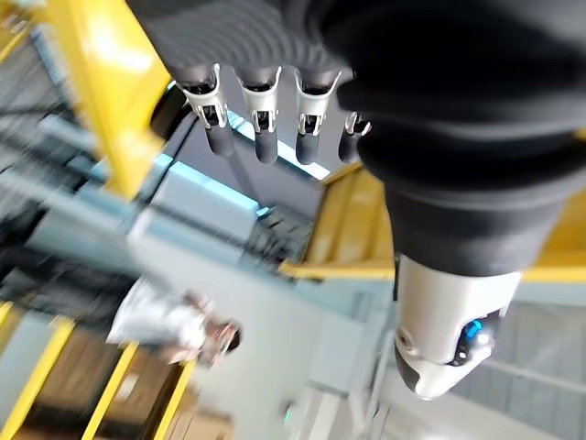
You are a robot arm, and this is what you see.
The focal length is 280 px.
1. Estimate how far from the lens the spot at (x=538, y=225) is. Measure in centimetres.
6.6
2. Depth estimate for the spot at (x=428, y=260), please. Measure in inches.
3.7
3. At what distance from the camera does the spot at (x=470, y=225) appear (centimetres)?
7.3
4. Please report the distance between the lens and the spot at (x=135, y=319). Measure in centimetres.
159.2
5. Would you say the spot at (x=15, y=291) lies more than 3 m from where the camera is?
no
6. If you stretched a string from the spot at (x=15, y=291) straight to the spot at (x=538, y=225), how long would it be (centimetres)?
205.7
